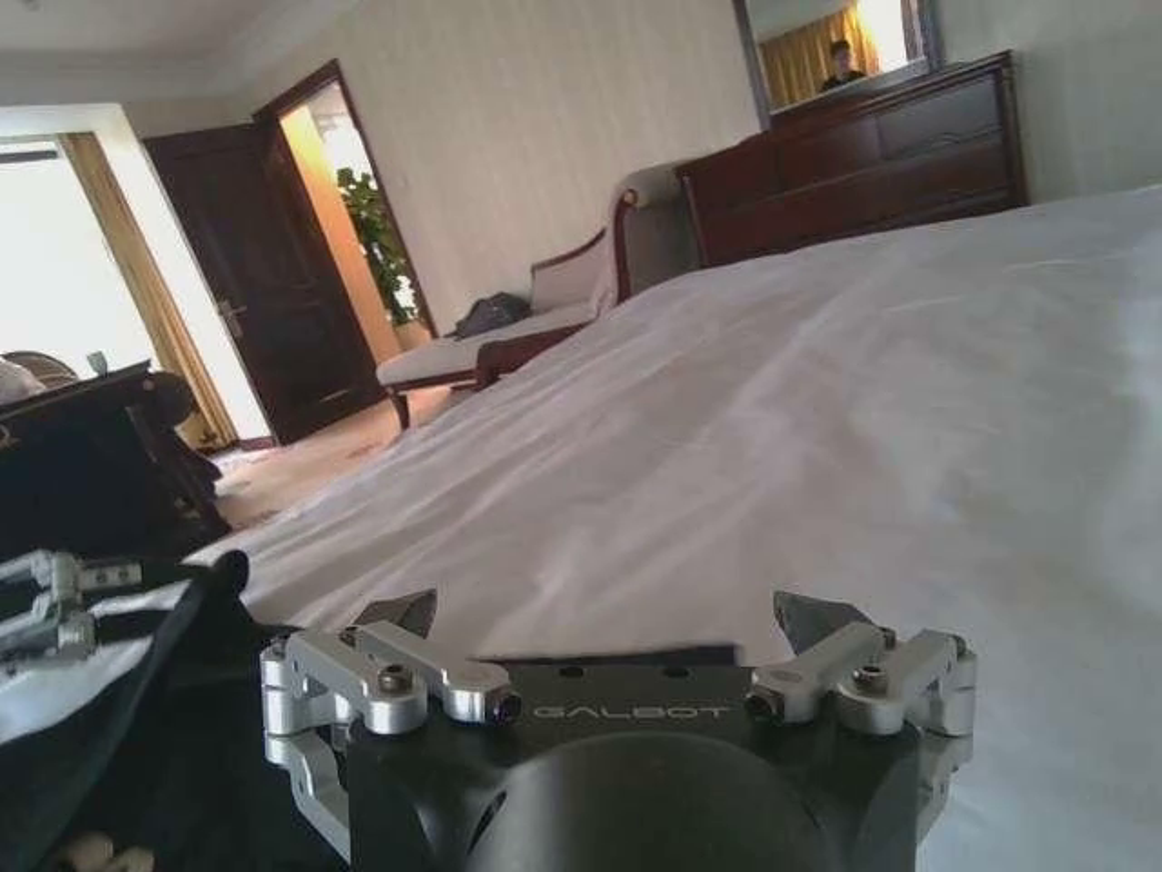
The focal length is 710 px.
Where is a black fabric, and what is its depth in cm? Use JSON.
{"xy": [498, 309], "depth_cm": 386.4}
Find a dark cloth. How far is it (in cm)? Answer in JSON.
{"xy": [832, 82], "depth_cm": 281.2}
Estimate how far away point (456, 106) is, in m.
3.841
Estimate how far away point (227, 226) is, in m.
4.480
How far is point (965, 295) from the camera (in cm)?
64.5
